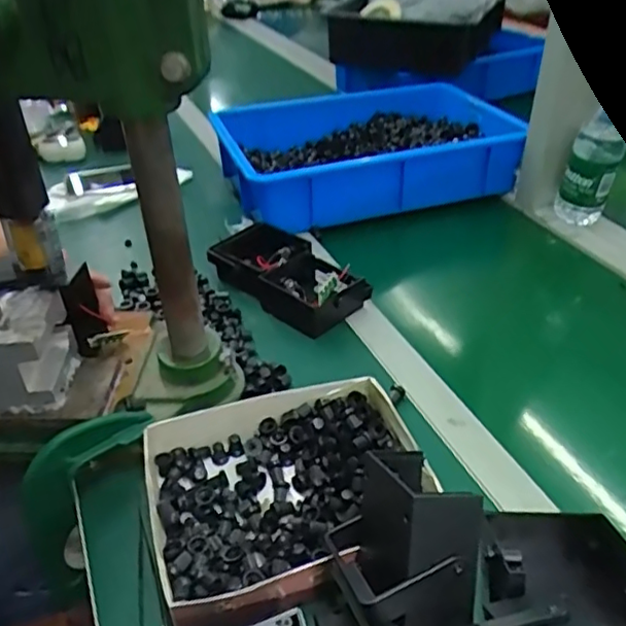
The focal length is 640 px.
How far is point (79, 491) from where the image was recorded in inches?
19.65

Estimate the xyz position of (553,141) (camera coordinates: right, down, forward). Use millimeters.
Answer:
(307, -219, 812)

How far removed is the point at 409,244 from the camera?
0.895 meters

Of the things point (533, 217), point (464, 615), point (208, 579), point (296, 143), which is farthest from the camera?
point (296, 143)

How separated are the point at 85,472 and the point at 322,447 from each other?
7.68 inches

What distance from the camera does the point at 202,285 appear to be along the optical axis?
731 millimetres

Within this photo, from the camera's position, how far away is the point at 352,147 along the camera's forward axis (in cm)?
98.0

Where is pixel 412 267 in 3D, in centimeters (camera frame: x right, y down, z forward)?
(14.3, -6.6, 91.6)

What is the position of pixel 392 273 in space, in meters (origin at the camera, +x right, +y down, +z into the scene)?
(0.115, -0.057, 0.914)

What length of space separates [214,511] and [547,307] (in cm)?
62.0

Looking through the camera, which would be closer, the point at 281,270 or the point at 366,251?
the point at 281,270

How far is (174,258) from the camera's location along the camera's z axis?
1.648ft

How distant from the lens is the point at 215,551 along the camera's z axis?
0.451 metres

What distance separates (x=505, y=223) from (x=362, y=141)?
0.818ft

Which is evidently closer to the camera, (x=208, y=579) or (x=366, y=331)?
(x=208, y=579)

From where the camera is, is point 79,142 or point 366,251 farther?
point 79,142

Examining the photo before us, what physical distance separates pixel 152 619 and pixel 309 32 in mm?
2066

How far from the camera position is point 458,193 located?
0.872 m

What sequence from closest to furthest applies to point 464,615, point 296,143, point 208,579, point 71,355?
point 464,615 < point 208,579 < point 71,355 < point 296,143

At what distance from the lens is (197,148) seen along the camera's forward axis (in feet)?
3.051

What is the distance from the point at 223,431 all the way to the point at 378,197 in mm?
417

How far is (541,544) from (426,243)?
1.707 ft

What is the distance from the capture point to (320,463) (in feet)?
1.663
